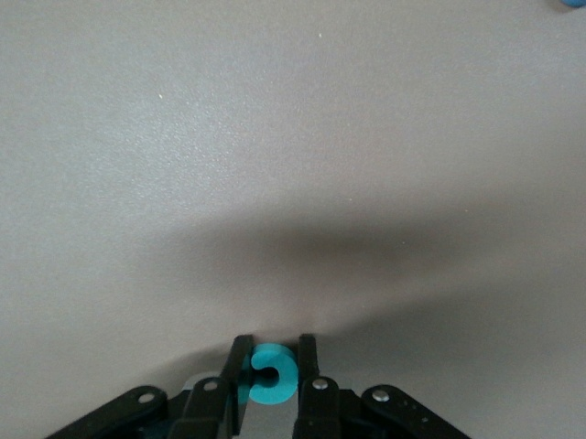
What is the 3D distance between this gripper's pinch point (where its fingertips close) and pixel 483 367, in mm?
99

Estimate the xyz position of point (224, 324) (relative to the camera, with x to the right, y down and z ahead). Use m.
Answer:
(-0.031, 0.044, 0.155)

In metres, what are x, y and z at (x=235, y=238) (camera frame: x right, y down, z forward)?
(-0.026, 0.006, 0.152)

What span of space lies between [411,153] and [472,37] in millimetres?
55

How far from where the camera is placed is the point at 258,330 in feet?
0.515

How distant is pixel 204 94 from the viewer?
14.5 centimetres

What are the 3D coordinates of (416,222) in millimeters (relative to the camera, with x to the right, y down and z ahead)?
(53, 0, 157)

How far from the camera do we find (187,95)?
5.68 inches

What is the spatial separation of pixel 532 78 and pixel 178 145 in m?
0.155

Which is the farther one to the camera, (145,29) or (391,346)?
(391,346)

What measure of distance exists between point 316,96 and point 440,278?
97 mm

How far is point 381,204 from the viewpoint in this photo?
0.155m

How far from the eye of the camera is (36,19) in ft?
0.452

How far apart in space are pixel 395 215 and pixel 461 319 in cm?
5.9

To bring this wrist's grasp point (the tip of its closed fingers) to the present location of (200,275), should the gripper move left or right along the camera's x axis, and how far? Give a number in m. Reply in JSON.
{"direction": "left", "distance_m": 0.030}

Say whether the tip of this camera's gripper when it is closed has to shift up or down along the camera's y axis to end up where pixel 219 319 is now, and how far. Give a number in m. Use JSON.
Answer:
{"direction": "up", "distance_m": 0.020}

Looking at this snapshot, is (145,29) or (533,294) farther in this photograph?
(533,294)

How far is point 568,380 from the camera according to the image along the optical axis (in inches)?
6.67

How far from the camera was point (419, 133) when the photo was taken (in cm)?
15.2

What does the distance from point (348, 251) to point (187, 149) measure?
0.081m

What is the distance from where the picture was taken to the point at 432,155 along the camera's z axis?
0.154 m

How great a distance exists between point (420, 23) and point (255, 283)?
130 mm

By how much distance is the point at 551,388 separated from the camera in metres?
0.169

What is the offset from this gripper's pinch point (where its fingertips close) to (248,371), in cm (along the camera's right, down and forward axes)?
(-1.0, 0.0, -1.6)
